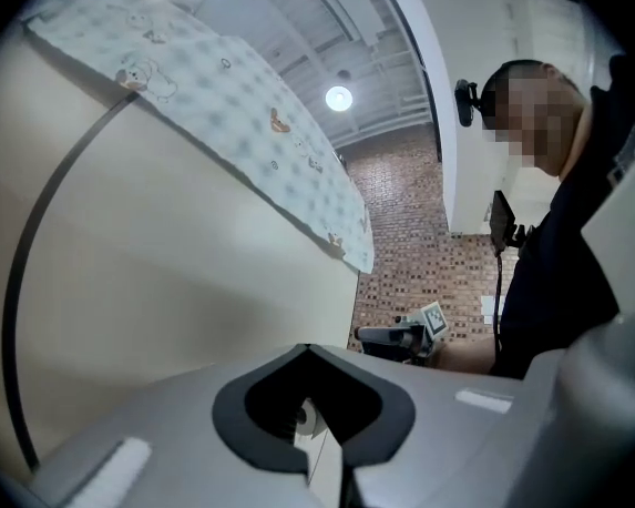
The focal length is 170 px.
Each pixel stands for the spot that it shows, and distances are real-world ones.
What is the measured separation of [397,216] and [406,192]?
0.51 metres

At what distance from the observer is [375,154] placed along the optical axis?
10.788ft

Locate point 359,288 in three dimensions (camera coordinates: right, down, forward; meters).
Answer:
(0.602, 0.495, 2.323)

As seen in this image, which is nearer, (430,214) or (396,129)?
(430,214)

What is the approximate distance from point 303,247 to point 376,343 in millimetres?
284

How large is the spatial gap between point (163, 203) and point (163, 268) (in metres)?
0.10

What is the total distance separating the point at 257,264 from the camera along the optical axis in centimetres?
32.0

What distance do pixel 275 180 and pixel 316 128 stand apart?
1.165ft

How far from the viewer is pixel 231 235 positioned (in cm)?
27.6

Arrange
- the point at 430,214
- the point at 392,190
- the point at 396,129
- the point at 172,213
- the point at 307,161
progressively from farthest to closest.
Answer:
the point at 396,129 > the point at 392,190 > the point at 430,214 > the point at 307,161 > the point at 172,213

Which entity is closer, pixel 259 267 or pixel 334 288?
pixel 259 267

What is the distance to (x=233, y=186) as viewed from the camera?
28.2cm

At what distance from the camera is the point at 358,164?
340.3 centimetres

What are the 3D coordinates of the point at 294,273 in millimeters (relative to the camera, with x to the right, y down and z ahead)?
(-57, 48, 405)

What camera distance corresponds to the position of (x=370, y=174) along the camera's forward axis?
310.7 cm

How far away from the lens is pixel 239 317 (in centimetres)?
27.7

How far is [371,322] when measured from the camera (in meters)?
2.04

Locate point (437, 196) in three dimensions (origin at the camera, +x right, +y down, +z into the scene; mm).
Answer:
(1848, -891, 2243)

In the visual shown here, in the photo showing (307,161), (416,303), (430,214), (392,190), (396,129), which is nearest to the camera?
(307,161)

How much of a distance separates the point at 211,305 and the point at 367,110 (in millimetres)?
4876

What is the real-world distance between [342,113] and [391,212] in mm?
2988

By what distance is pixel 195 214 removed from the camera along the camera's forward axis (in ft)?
0.74

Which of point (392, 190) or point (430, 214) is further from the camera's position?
point (392, 190)
